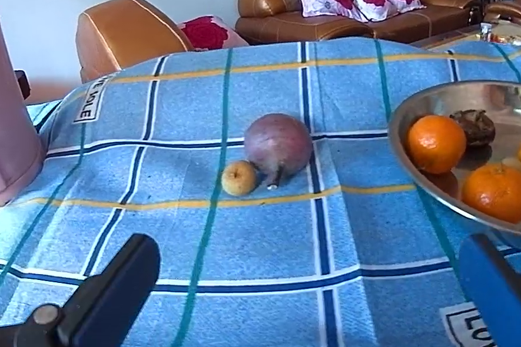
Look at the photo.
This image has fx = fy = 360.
Estimate the purple-red fruit near (278, 143)'s real width, not how big it looks in the image. Tell me briefly.
I'd estimate 5.0 cm.
From where this photo was taken, how far away is the purple-red fruit near (278, 143)? Tell me briefly.
Estimated at 26.3 cm.
How far apart, point to point, are the small yellow fruit near (238, 177) and the purple-red fruit near (278, 143)? Tell me briefly.
About 3.9 cm, straight-line.
